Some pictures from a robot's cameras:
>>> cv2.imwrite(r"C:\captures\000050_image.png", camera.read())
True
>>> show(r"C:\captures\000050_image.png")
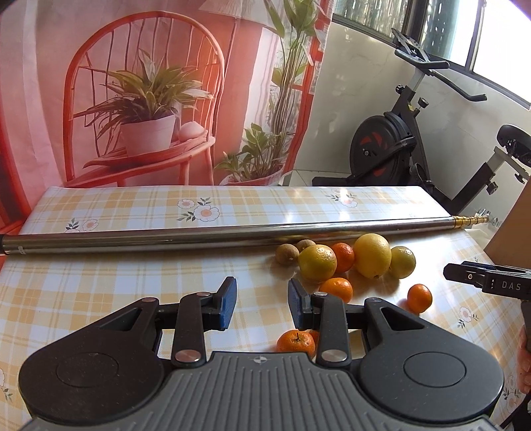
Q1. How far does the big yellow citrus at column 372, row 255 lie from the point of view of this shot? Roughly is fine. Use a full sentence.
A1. The camera sees the big yellow citrus at column 372, row 255 at a depth of 11 inches.

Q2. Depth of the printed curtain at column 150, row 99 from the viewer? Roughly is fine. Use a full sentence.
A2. From the lens, the printed curtain at column 150, row 99 is about 18 inches away.

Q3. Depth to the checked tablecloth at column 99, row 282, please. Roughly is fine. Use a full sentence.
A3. The distance from the camera to the checked tablecloth at column 99, row 282 is 9 inches.

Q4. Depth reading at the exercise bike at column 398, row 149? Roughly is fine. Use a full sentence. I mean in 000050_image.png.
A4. From where the picture was taken, the exercise bike at column 398, row 149 is about 41 inches away.

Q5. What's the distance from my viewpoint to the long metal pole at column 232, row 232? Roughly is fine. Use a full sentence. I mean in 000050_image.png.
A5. The distance between the lens and the long metal pole at column 232, row 232 is 12 inches.

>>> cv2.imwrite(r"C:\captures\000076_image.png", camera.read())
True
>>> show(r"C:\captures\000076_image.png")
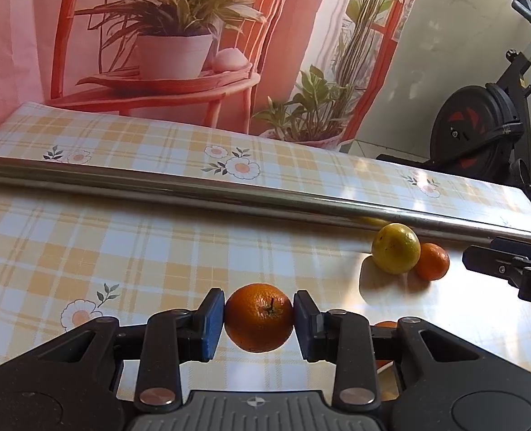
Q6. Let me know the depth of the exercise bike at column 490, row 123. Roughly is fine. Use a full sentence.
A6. Looking through the camera, the exercise bike at column 490, row 123 is about 40 inches away.

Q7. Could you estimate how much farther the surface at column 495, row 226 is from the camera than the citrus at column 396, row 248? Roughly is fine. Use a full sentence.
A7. Behind the citrus at column 396, row 248, at a greater camera distance, sits the surface at column 495, row 226, by 3 inches.

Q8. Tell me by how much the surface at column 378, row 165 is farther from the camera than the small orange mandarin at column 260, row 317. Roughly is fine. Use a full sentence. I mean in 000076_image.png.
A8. The depth gap between the small orange mandarin at column 260, row 317 and the farther surface at column 378, row 165 is 13 inches.

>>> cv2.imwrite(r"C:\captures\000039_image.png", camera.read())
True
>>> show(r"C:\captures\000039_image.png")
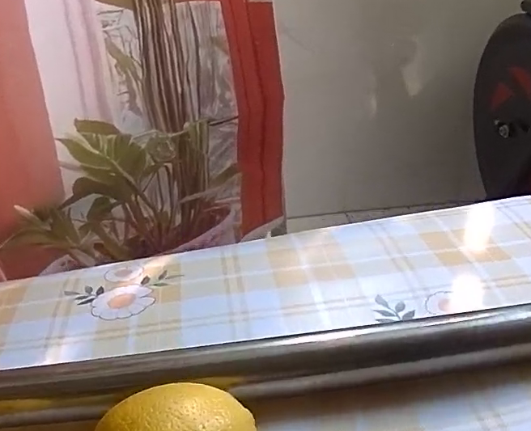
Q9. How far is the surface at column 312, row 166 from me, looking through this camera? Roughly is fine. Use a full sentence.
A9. The camera sees the surface at column 312, row 166 at a depth of 54 inches.

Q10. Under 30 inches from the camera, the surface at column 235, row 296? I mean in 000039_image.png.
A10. yes

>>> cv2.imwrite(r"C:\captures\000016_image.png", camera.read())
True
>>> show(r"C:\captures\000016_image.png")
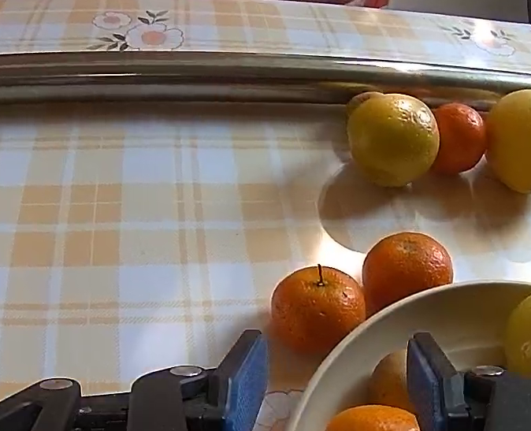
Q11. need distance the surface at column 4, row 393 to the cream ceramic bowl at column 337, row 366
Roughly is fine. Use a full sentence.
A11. The straight-line distance between the surface at column 4, row 393 and the cream ceramic bowl at column 337, row 366 is 5 inches.

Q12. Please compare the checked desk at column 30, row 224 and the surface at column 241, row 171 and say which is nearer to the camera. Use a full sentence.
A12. Looking at the checked desk at column 30, row 224 and the surface at column 241, row 171, the camera sits closer to the checked desk at column 30, row 224.

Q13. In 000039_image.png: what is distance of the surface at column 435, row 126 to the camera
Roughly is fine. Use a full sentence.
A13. The distance from the camera to the surface at column 435, row 126 comes out to 55 inches.

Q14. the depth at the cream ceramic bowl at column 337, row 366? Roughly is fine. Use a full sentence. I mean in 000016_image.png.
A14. Relative to the camera, the cream ceramic bowl at column 337, row 366 sits at a depth of 8 inches.

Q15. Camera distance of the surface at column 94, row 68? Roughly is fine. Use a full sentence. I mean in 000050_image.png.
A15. The distance from the camera to the surface at column 94, row 68 is 12 inches.

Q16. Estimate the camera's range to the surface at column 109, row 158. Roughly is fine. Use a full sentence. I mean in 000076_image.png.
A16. The surface at column 109, row 158 has a depth from the camera of 13 inches.

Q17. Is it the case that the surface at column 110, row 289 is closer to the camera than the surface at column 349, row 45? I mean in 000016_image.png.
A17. yes

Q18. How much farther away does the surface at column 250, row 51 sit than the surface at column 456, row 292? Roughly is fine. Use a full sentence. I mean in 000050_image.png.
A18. The surface at column 250, row 51 is more remote from the camera than the surface at column 456, row 292 by 10 inches.

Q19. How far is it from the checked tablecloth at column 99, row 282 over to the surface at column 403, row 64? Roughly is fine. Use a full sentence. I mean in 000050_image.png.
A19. Measured in 3D, the distance from the checked tablecloth at column 99, row 282 to the surface at column 403, row 64 is 70 inches.

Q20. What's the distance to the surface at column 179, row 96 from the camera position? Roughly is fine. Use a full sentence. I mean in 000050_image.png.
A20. The surface at column 179, row 96 appears at a camera distance of 20 inches.

